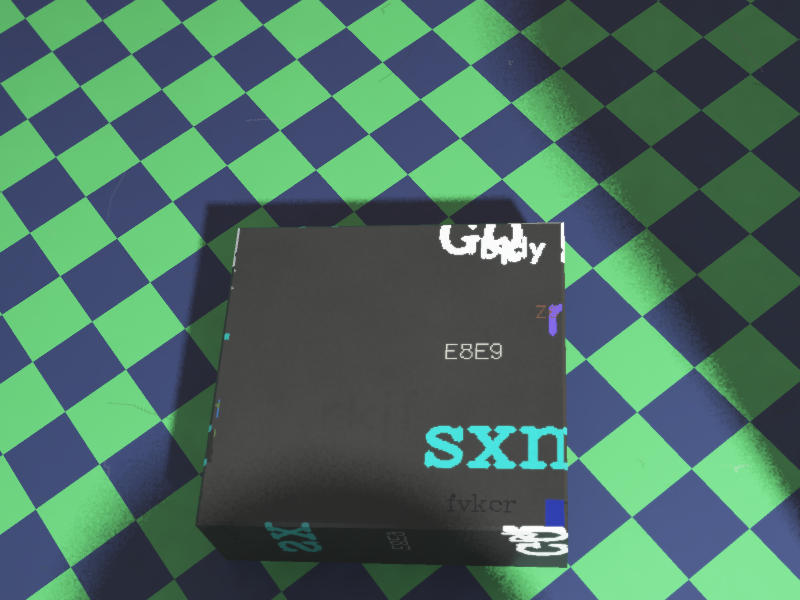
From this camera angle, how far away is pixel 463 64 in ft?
1.131

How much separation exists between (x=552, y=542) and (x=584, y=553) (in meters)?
0.022

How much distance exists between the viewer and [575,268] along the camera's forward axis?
0.307 meters

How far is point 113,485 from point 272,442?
5.6cm

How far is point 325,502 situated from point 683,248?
0.121 metres

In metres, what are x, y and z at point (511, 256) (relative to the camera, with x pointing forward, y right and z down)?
(0.277, 0.027, -0.010)

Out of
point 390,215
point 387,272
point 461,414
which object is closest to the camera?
point 461,414

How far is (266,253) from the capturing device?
11.25 inches

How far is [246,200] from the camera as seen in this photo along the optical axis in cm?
33.0

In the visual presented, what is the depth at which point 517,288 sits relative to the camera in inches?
10.72

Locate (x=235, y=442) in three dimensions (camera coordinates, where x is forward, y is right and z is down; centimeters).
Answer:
(26.2, -3.8, 3.2)

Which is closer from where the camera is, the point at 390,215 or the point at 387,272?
the point at 387,272

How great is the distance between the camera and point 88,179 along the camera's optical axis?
341mm

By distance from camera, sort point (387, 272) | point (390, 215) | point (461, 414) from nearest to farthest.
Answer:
1. point (461, 414)
2. point (387, 272)
3. point (390, 215)

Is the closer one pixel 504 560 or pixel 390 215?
pixel 504 560

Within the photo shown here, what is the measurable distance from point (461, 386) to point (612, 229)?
76 millimetres

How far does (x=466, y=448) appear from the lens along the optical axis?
255mm

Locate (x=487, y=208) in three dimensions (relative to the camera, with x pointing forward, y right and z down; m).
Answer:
(0.319, 0.024, -0.025)

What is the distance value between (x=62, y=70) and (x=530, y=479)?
0.685ft

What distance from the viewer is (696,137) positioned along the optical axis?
322 mm

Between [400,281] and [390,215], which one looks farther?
[390,215]

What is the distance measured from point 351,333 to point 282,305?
0.019 meters

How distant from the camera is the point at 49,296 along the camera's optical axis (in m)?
0.323
